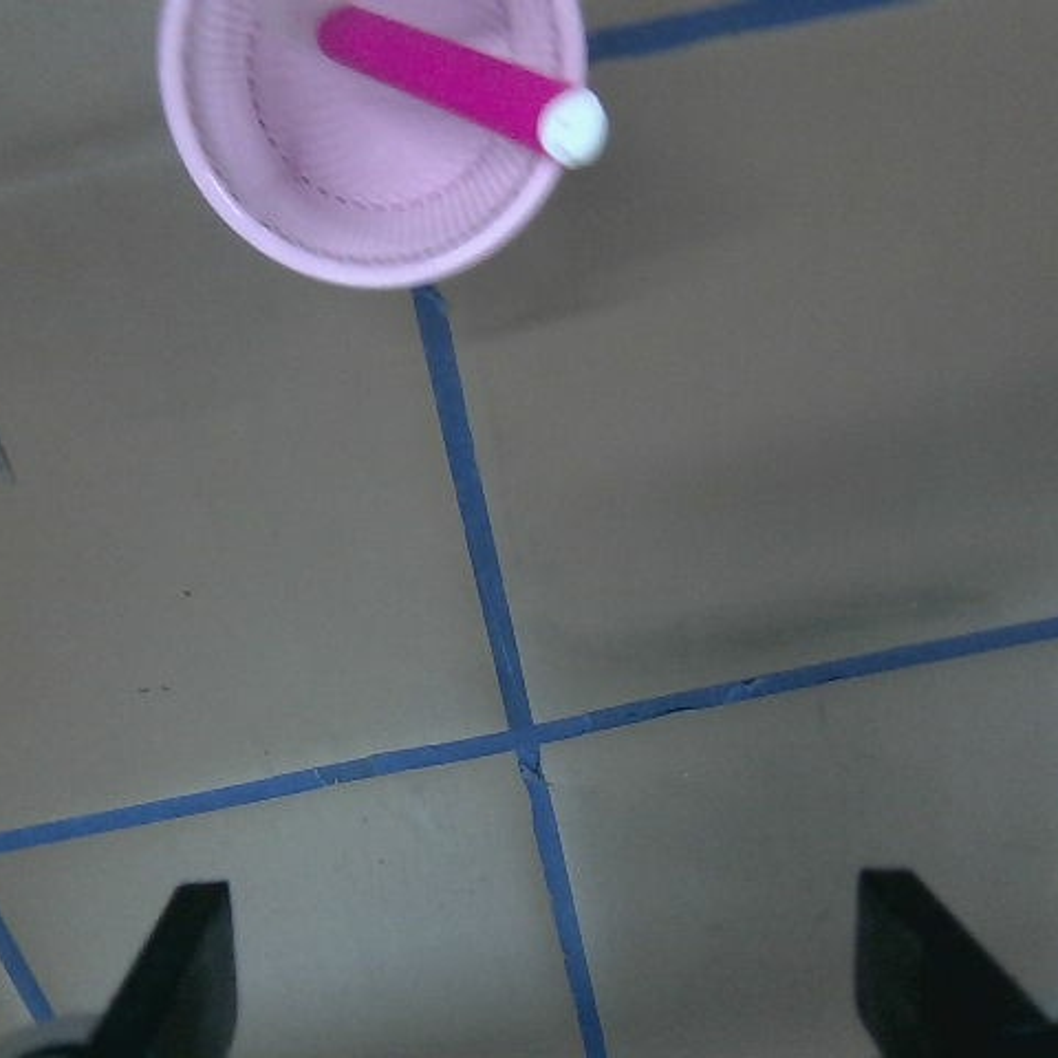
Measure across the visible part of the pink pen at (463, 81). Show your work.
True span ≈ 1.4 cm
Endpoints: (450, 110), (478, 50)
Span in the image = √((478 - 450)² + (110 - 50)²) = 66 px
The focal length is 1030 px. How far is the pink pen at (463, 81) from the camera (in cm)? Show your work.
Depth = focal length × true span / span in the image = 1030 × 1.4 / 66 = 21.8 cm
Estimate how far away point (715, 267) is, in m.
0.339
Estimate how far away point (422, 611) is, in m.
0.387
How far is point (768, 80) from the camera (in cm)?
31.5
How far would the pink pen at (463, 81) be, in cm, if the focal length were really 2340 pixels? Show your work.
Depth = focal length × true span / span in the image = 2340 × 1.4 / 66 = 49.6 cm
